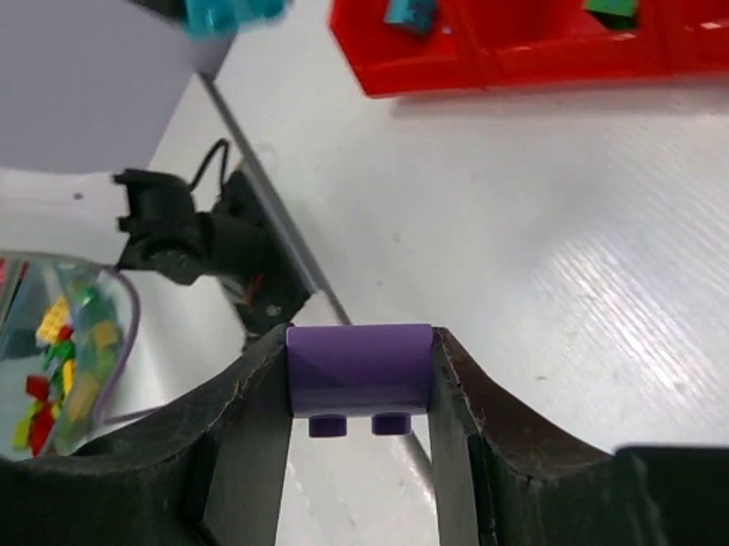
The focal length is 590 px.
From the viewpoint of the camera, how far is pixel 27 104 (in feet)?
2.309

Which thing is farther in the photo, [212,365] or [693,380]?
[212,365]

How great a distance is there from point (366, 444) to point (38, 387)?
2.452 ft

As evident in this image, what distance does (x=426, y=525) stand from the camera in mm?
415

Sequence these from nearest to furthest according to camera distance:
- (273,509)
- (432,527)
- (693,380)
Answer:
(273,509), (693,380), (432,527)

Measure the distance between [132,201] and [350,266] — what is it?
0.190 metres

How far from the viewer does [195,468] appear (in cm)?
7.1

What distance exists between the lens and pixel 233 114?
69.6 cm

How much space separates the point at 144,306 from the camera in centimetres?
81.9

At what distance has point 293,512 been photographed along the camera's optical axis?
0.544m

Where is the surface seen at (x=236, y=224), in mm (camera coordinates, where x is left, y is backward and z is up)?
(123, -573, 47)

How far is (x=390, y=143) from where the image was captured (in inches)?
19.24

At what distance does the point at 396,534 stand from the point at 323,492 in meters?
0.094

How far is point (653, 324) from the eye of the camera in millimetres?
318

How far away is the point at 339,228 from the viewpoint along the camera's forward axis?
52.7cm

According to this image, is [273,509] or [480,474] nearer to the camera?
[480,474]

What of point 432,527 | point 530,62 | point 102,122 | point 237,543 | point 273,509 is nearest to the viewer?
point 237,543

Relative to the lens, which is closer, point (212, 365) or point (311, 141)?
point (311, 141)

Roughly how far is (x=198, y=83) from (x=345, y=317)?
0.416 meters

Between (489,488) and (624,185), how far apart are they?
322 millimetres

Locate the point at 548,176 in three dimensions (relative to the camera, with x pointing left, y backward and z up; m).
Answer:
(-0.119, -0.376, 0.063)

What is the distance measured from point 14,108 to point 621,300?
703 millimetres

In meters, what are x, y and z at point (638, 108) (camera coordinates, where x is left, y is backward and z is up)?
(-0.160, -0.336, 0.096)
